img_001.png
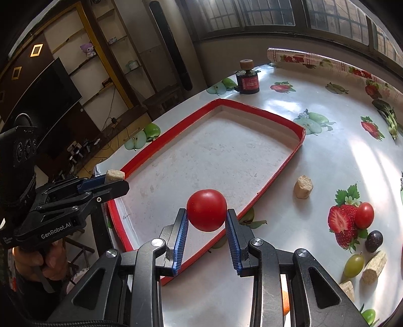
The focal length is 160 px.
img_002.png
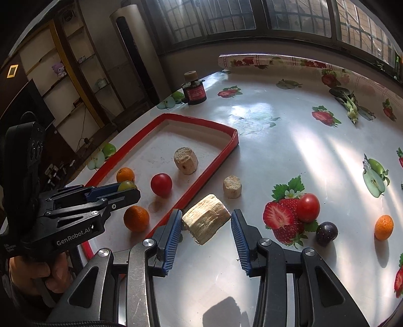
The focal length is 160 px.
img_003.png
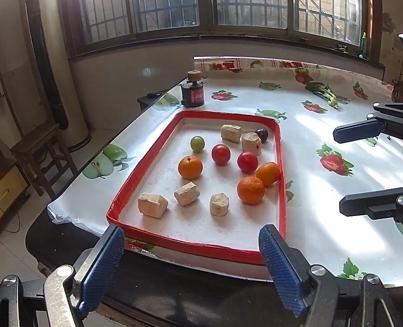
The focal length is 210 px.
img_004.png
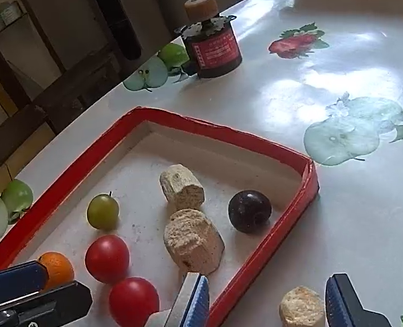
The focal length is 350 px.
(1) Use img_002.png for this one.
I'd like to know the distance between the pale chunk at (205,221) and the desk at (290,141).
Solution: 20.9 cm
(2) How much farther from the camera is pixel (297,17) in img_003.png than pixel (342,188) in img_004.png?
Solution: 94.8 cm
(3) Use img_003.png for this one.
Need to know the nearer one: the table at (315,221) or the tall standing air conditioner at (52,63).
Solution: The table
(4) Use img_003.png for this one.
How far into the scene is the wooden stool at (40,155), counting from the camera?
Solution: 166.1 cm
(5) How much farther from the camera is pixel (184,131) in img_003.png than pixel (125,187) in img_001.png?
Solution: 27.4 cm
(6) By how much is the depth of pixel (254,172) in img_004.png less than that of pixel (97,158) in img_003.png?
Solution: 7.4 cm
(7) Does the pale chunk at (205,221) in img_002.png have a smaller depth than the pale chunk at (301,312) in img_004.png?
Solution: Yes
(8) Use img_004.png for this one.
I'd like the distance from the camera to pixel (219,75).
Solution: 39.5 cm
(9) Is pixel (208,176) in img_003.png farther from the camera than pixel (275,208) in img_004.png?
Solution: Yes
